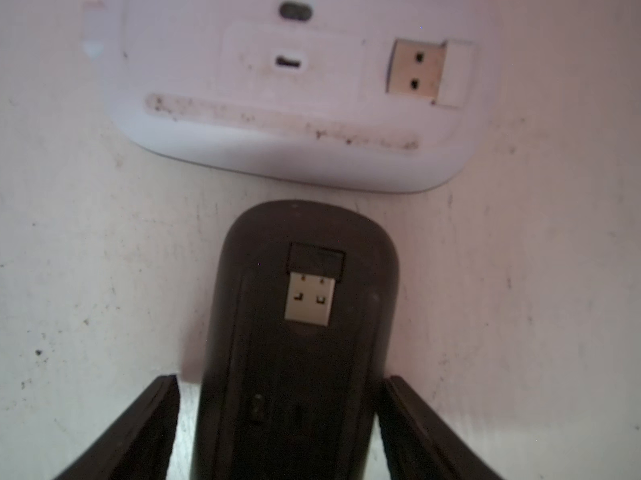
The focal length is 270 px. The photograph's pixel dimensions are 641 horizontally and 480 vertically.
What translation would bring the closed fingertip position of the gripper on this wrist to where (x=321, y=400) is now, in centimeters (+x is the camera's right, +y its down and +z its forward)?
(1.3, -1.0, -2.1)

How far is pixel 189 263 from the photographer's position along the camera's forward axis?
0.306 feet

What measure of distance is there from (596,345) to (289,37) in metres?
0.132

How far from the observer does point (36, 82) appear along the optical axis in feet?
0.278

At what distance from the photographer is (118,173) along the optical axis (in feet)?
0.291

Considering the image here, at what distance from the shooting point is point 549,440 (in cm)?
10.5

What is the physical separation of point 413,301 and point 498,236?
34mm

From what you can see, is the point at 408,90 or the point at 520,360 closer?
the point at 408,90

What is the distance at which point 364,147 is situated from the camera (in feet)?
0.245

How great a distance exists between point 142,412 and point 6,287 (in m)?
0.085

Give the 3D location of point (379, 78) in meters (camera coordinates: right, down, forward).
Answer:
(0.015, -0.039, 0.072)

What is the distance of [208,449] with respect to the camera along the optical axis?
0.239 feet

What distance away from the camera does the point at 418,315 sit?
10.0 cm

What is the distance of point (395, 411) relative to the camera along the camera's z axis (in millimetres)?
77

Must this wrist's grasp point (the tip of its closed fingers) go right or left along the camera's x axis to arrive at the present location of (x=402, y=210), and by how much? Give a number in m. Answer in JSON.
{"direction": "right", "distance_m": 0.040}

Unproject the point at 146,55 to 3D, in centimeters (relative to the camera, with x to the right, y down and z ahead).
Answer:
(-4.7, -4.7, 6.6)

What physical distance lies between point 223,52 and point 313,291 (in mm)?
64

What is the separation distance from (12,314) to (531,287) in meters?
0.192

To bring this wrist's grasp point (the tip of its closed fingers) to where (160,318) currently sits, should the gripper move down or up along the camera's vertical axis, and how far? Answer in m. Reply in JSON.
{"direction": "up", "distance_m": 0.022}

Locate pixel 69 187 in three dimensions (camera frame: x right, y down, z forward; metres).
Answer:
(-0.094, -0.018, 0.088)

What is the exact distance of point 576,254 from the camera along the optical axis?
0.100 metres

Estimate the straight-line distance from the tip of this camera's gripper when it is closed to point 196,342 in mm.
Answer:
37

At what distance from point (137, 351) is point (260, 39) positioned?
0.108 m

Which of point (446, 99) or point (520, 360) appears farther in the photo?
point (520, 360)

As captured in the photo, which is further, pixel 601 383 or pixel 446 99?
pixel 601 383
